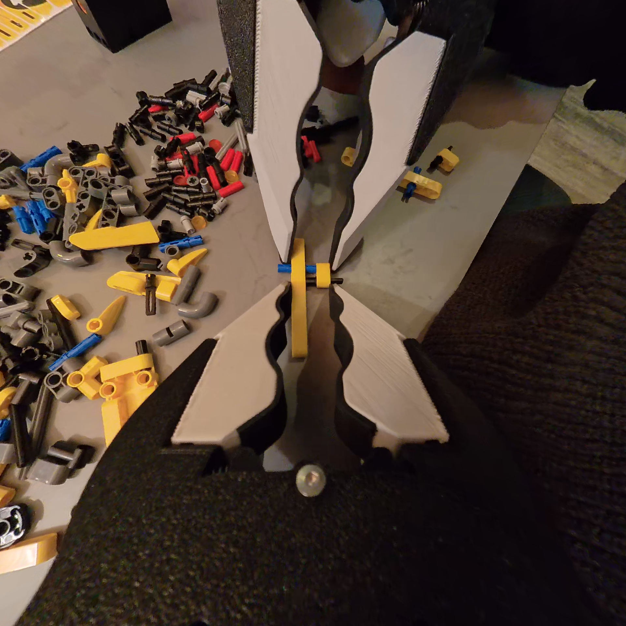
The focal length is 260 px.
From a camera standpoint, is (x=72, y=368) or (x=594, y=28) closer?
(x=72, y=368)

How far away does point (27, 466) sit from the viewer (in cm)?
11.6

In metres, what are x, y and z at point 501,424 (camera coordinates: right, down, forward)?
(0.076, 0.045, 0.106)

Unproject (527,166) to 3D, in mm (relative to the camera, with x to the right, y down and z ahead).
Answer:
(252, -172, 308)

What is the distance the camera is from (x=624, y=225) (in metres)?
0.107

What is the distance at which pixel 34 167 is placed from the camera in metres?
0.157

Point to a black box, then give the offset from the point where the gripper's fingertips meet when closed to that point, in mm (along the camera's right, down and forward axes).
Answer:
(128,20), offset (-130, -193, 33)

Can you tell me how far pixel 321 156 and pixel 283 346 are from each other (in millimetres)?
145

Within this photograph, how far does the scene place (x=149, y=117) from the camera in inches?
7.06

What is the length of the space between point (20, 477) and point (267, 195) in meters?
0.168

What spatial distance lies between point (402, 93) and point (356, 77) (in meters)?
0.051

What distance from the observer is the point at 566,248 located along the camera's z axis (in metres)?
0.156

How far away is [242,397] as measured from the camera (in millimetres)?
73

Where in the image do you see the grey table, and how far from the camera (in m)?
(407, 244), 0.172 m

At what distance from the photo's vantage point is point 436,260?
171mm

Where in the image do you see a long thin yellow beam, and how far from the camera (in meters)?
(299, 321), 0.144 meters

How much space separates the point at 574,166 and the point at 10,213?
183.4cm

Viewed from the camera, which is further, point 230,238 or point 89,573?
point 230,238

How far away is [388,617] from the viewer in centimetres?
3.7

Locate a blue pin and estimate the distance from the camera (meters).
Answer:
[284,268], 0.154 meters

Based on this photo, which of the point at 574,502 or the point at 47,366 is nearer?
the point at 574,502

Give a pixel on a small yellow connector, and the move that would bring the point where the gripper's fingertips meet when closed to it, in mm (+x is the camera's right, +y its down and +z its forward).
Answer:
(323, 275), offset (6, -7, -1)

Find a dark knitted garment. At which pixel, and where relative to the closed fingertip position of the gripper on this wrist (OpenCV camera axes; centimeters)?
(525, 372), offset (8.6, 3.9, -4.6)
